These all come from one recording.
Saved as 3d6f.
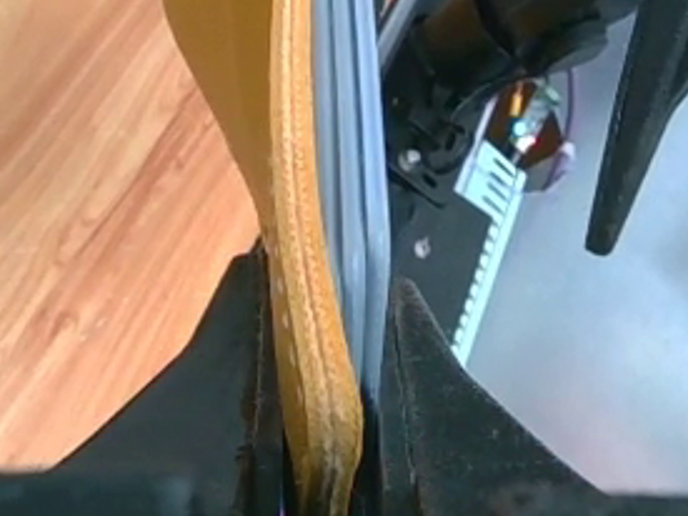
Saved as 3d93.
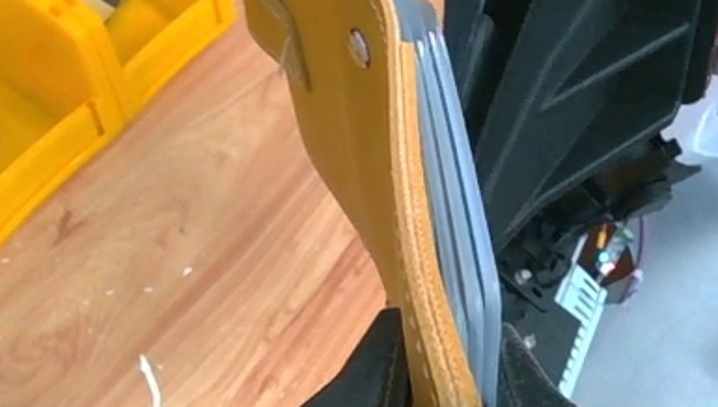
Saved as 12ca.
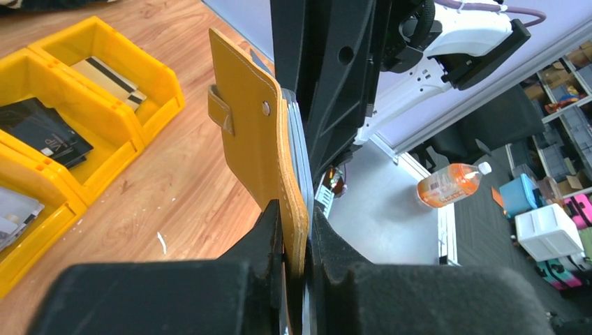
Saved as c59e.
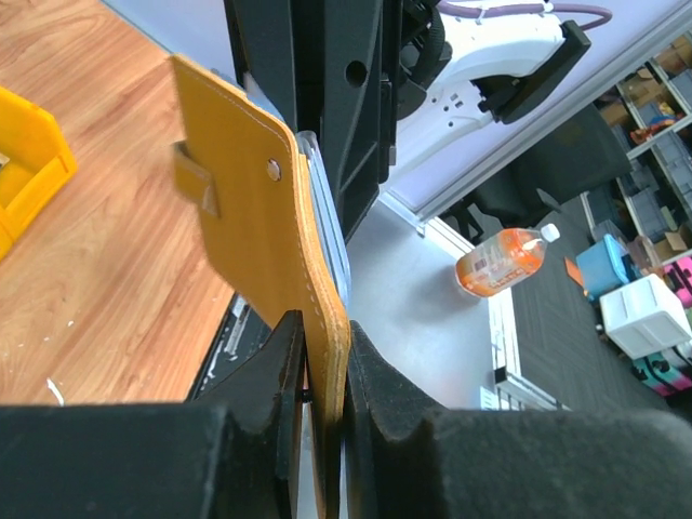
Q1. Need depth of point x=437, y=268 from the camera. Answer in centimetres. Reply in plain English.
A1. It's about 94.0 centimeters away.

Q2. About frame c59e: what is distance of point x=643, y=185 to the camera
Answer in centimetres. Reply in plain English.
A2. Point x=643, y=185 sits about 495.1 centimeters away.

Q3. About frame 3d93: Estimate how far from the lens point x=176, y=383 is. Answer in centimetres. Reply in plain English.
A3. It's 46.3 centimeters away.

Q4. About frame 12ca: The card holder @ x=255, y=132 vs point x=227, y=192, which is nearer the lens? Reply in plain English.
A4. The card holder @ x=255, y=132 is nearer.

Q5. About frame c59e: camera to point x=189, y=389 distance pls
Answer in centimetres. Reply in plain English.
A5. 49.3 centimeters, roughly.

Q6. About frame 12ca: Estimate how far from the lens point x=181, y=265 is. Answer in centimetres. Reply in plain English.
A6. Depth: 3.4 centimeters.

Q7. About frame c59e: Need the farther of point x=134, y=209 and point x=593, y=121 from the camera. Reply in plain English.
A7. Probably point x=593, y=121.

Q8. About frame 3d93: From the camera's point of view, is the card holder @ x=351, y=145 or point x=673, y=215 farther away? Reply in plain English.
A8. It would be point x=673, y=215.

